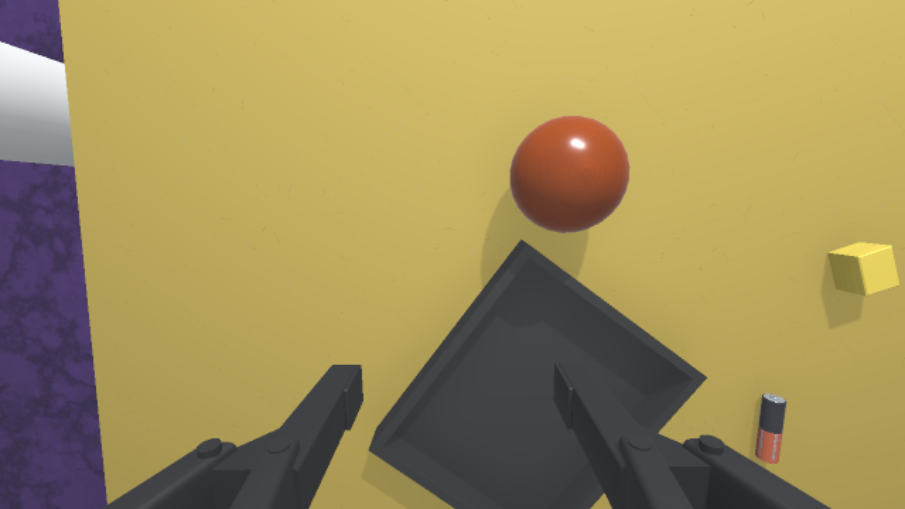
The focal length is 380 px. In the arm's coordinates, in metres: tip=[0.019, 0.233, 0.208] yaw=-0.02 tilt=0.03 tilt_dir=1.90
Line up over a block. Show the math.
Block: at (864, 267)
Going straight down, the gripper lands at: (458, 280)
Gap right in the picture ~ 0.277 m
Gap up in the picture ~ 0.009 m
Picture right, in the arm's axes = (cos(yaw), sin(yaw)) = (cos(-0.02), sin(-0.02)) = (1.000, -0.020)
Picture up, in the arm's axes = (-sin(yaw), cos(yaw)) = (0.020, 1.000)
Move = gap right * picture right + gap up * picture up = 0.277 * (1.000, -0.020) + 0.009 * (0.020, 1.000) = (0.277, 0.003) m
New position = tip + move = (0.019, 0.233) + (0.277, 0.003) = (0.296, 0.236) m
Length of the move = sqrt(0.277**2 + 0.003**2) = 0.277 m
Lined up before moving (within 0.02 m)? 0.277 >= 0.02, so no
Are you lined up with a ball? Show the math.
Ball: at (569, 174)
Going straight down, the gripper lands at: (458, 280)
Gap right in the picture ~ 0.062 m
Gap up in the picture ~ 0.072 m
Picture right, in the arm's axes = (cos(yaw), sin(yaw)) = (cos(-0.02), sin(-0.02)) = (1.000, -0.020)
Picture up, in the arm's axes = (-sin(yaw), cos(yaw)) = (0.020, 1.000)
Move = gap right * picture right + gap up * picture up = 0.062 * (1.000, -0.020) + 0.072 * (0.020, 1.000) = (0.063, 0.071) m
New position = tip + move = (0.019, 0.233) + (0.063, 0.071) = (0.082, 0.304) m
Length of the move = sqrt(0.063**2 + 0.071**2) = 0.095 m
Lined up (within 0.02 m)? 0.095 >= 0.02, so no
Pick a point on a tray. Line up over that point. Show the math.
Tray: at (505, 392)
Going straight down, the gripper lands at: (458, 280)
Gap right in the picture ~ 0.036 m
Gap up in the picture ~ -0.089 m
Picture right, in the arm's axes = (cos(yaw), sin(yaw)) = (cos(-0.02), sin(-0.02)) = (1.000, -0.020)
Picture up, in the arm's axes = (-sin(yaw), cos(yaw)) = (0.020, 1.000)
Move = gap right * picture right + gap up * picture up = 0.036 * (1.000, -0.020) + (-0.089) * (0.020, 1.000) = (0.034, -0.090) m
New position = tip + move = (0.019, 0.233) + (0.034, -0.090) = (0.053, 0.143) m
Length of the move = sqrt(0.034**2 + (-0.090)**2) = 0.096 m
Lined up before moving (within 0.02 m)? 0.096 >= 0.02, so no
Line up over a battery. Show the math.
Battery: at (771, 429)
Going straight down, the gripper lands at: (458, 280)
Gap right in the picture ~ 0.234 m
Gap up in the picture ~ -0.115 m
Picture right, in the arm's axes = (cos(yaw), sin(yaw)) = (cos(-0.02), sin(-0.02)) = (1.000, -0.020)
Picture up, in the arm's axes = (-sin(yaw), cos(yaw)) = (0.020, 1.000)
Move = gap right * picture right + gap up * picture up = 0.234 * (1.000, -0.020) + (-0.115) * (0.020, 1.000) = (0.232, -0.120) m
New position = tip + move = (0.019, 0.233) + (0.232, -0.120) = (0.251, 0.113) m
Length of the move = sqrt(0.232**2 + (-0.120)**2) = 0.261 m
Lined up before moving (within 0.02 m)? 0.261 >= 0.02, so no
